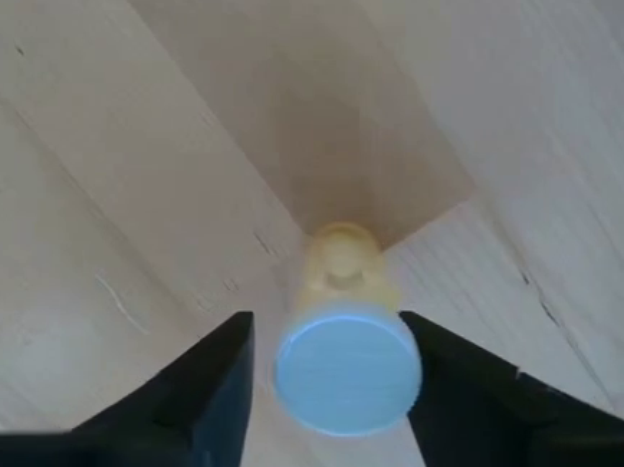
Q: How far do the arm's fingertips sit from the white cap? Measure in cm.
A: 3.1 centimetres
